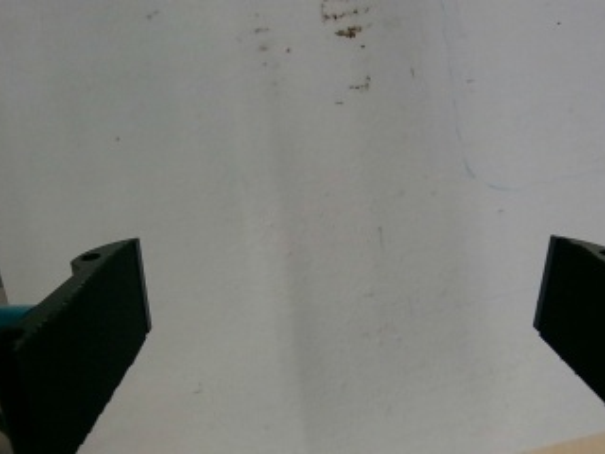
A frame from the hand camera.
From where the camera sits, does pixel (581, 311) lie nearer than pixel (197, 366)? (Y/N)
Y
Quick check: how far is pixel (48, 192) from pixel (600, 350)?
My estimate is 272 mm.
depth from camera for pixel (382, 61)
259 mm from the camera.
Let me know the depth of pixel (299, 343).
The depth is 271 mm.
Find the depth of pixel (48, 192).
Somewhere near 244 mm.
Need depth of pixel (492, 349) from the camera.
Depth: 287 mm.
